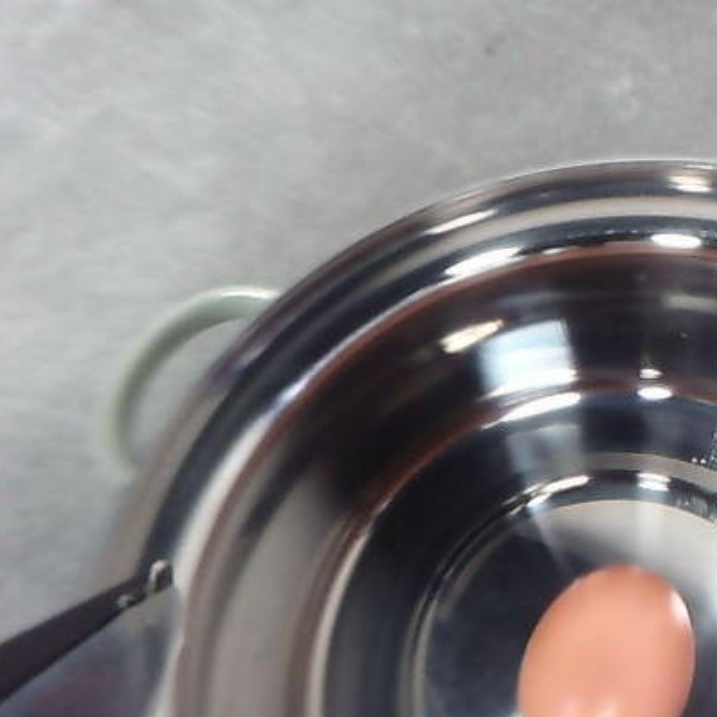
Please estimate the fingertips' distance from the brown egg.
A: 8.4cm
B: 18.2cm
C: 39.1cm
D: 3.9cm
A
